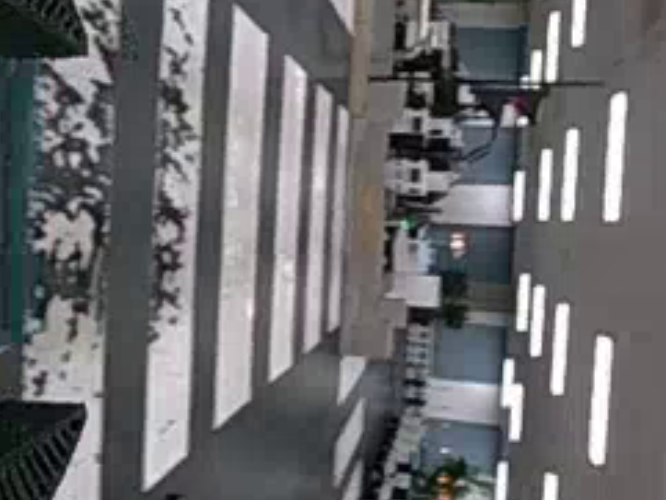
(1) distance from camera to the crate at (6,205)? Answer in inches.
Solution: About 15.4 in from the camera.
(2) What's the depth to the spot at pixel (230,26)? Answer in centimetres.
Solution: The camera is 302.9 cm from the spot at pixel (230,26).
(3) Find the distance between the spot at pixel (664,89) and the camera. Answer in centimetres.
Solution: Estimated at 469.2 cm.
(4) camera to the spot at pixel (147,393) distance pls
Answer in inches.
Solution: I'd say 95.8 in.
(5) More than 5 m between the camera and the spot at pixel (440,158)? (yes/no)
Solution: yes
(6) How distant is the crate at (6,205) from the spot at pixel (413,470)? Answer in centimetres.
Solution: 1091.8 cm or so.
